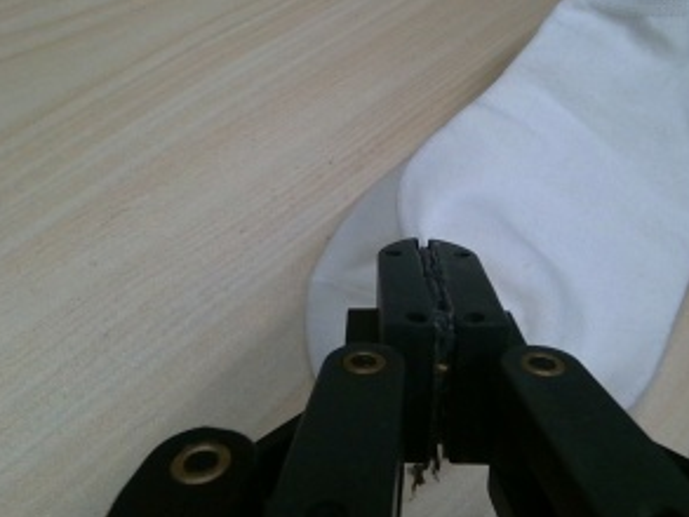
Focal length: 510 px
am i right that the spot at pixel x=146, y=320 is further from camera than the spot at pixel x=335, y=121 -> no
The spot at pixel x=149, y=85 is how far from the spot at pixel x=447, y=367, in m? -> 0.151 m
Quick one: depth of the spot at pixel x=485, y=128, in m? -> 0.139 m
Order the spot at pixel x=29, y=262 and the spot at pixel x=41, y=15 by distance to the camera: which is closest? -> the spot at pixel x=29, y=262
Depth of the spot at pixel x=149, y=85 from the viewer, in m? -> 0.178 m
